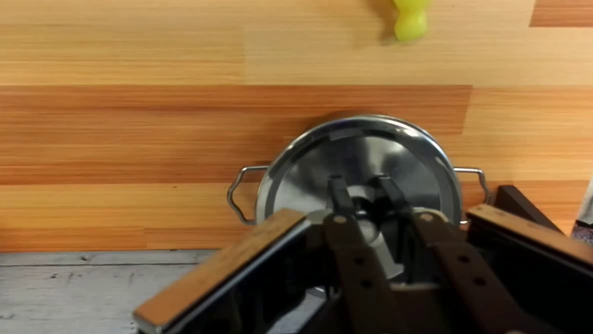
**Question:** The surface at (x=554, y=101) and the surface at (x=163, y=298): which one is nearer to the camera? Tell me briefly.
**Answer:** the surface at (x=163, y=298)

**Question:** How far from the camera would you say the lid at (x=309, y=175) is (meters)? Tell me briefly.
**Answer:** Around 0.184m.

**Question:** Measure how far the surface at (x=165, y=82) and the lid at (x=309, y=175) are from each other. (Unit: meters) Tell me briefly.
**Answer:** 0.096m or so.

